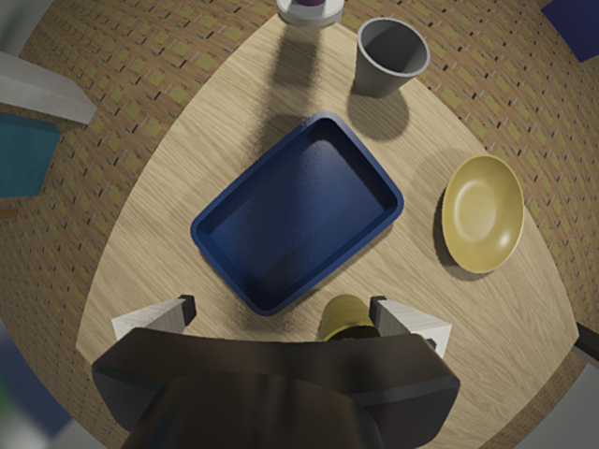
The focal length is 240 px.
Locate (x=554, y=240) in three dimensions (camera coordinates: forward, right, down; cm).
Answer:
(110.6, 190.7, 12.2)

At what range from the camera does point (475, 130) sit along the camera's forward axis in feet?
3.510

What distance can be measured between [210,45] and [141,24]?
2.371 feet

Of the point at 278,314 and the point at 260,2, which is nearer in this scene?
the point at 278,314

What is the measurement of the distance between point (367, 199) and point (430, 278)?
13.4cm

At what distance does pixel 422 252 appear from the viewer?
27.5cm

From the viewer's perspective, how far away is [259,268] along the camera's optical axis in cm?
28.2

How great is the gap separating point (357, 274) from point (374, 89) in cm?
21.3

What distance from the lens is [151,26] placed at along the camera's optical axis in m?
1.062

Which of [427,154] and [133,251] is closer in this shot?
[427,154]

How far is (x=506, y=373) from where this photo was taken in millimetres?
293

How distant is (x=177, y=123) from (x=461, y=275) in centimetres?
42.8

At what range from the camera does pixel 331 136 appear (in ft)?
0.859

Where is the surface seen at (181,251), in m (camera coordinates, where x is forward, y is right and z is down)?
(0.287, -0.152, 0.034)

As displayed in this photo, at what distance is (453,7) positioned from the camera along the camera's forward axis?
96.0cm

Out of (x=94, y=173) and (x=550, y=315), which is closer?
(x=550, y=315)

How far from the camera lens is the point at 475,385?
0.297 m
